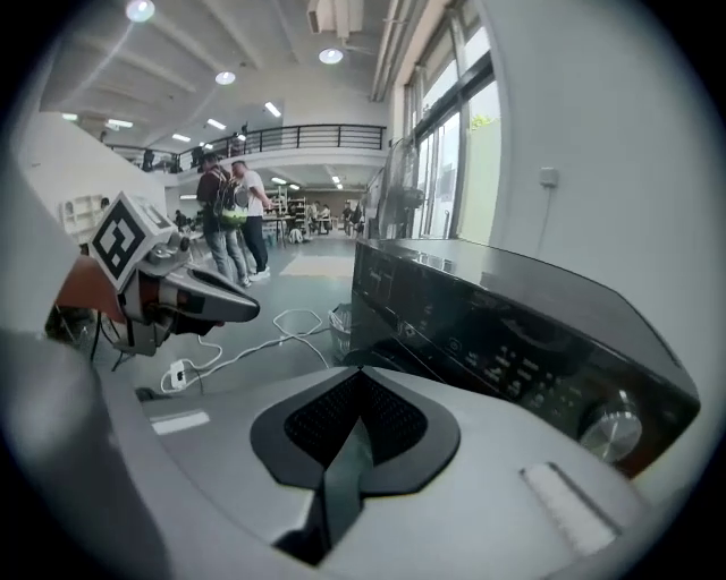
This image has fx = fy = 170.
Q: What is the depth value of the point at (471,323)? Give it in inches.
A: 6.8 in.
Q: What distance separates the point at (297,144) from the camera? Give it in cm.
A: 378.7 cm.
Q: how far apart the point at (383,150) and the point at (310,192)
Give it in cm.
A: 236.7 cm.
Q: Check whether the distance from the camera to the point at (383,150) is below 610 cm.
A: Yes.
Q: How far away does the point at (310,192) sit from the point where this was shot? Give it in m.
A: 4.467 m.
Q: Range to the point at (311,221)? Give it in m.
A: 4.649 m.
